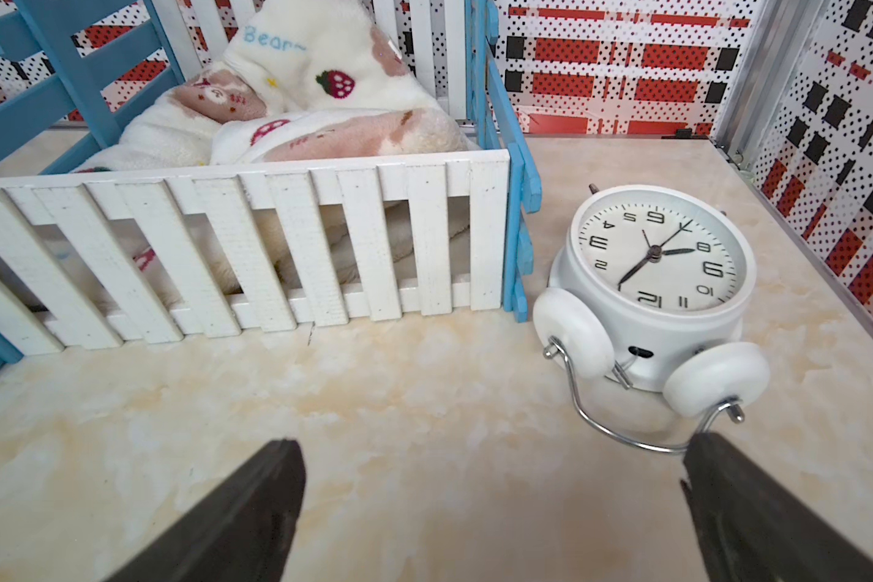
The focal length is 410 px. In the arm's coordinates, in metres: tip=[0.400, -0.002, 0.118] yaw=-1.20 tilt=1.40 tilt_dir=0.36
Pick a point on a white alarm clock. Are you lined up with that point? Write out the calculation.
White alarm clock: pixel (641, 305)
Going straight down, the gripper lands: below the image
Gap right in the image ~ 0.076 m
Gap up in the image ~ 0.098 m
Image right, in the arm's axes = (cos(yaw), sin(yaw)) = (cos(-1.20), sin(-1.20)) = (0.362, -0.932)
Image up, in the arm's axes = (-sin(yaw), cos(yaw)) = (0.932, 0.362)
Move = gap right * image right + gap up * image up = 0.076 * (0.362, -0.932) + 0.098 * (0.932, 0.362) = (0.119, -0.035) m
Target = tip + move = (0.400, -0.002) + (0.119, -0.035) = (0.519, -0.037) m
Distance to move = sqrt(0.119**2 + (-0.035)**2) = 0.124 m
Lined up (within 0.02 m)? 0.124 >= 0.02, so no
